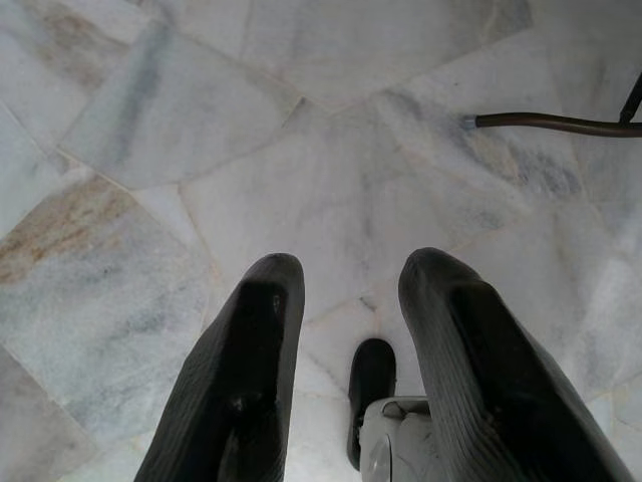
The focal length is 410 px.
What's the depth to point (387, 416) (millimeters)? approx. 404 millimeters
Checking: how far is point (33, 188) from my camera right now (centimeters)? approx. 75.2 centimeters
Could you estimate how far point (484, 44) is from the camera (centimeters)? approx. 83.9 centimeters
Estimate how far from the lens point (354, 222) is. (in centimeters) approx. 73.0 centimeters
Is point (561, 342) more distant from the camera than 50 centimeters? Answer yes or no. yes
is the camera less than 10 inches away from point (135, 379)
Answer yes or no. no
